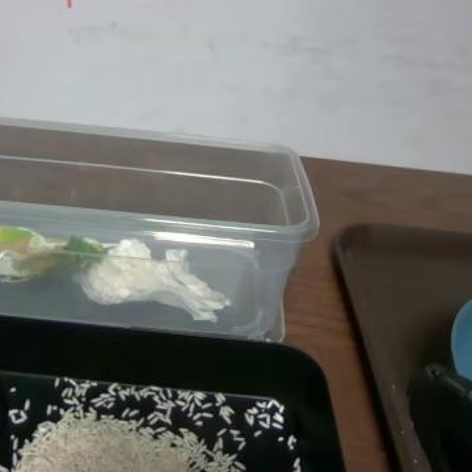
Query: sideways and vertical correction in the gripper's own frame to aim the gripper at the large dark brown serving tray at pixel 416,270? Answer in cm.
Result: 19.0 cm right; 12.7 cm down
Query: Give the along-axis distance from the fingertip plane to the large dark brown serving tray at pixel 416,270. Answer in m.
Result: 0.264 m
